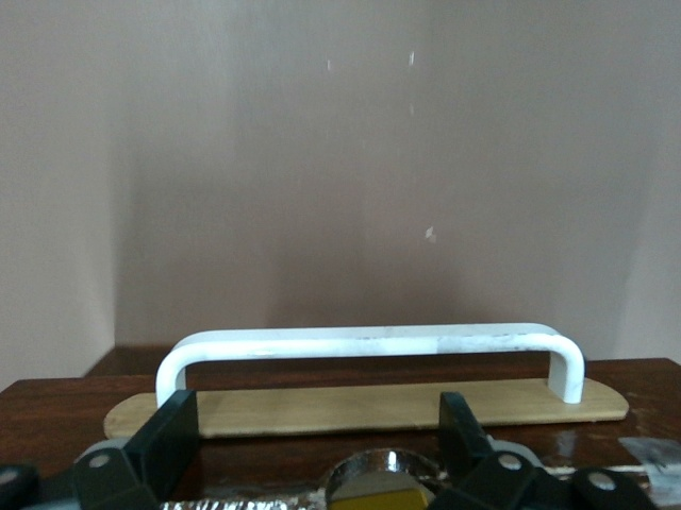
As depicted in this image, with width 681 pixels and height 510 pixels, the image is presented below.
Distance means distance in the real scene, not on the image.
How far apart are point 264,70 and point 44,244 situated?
194 millimetres

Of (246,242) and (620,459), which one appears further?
(246,242)

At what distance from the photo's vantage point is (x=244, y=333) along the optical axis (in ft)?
0.531

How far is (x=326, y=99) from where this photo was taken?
27.7 cm

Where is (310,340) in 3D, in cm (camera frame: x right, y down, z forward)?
(-1.3, 3.1, 15.6)

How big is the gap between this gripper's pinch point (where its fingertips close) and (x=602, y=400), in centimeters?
12.3

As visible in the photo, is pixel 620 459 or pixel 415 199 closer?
pixel 620 459

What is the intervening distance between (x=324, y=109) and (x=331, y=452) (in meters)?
0.214

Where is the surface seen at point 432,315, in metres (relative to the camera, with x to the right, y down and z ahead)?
(0.069, 0.043, 0.323)

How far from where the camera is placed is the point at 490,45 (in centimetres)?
27.6

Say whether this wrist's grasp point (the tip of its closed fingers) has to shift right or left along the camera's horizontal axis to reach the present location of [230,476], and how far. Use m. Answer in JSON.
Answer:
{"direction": "left", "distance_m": 0.029}

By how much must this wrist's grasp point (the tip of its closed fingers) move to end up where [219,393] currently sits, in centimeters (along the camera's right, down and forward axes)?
(-4.5, -0.3, 1.8)

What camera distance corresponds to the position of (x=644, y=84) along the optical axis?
29.0 centimetres

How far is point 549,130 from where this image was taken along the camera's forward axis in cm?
29.3

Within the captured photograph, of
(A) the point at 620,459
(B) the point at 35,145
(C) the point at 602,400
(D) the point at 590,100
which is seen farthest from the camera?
(D) the point at 590,100

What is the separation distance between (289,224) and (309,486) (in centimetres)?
18.9

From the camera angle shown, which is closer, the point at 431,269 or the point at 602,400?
the point at 602,400

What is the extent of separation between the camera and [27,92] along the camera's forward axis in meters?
0.261

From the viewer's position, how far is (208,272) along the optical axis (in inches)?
11.82

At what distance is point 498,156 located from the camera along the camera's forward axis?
0.970 feet

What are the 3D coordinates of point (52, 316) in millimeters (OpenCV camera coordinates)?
(-212, 41, 297)

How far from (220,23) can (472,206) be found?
210mm

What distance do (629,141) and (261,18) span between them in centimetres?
27.4

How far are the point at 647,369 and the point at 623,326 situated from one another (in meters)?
0.150

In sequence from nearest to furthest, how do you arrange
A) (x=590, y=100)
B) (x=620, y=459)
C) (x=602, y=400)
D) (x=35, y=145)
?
(x=620, y=459), (x=602, y=400), (x=35, y=145), (x=590, y=100)

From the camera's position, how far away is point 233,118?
0.903 ft

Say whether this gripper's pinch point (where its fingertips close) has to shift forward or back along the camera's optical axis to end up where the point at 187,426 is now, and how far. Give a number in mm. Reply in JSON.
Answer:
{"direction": "back", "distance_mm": 21}
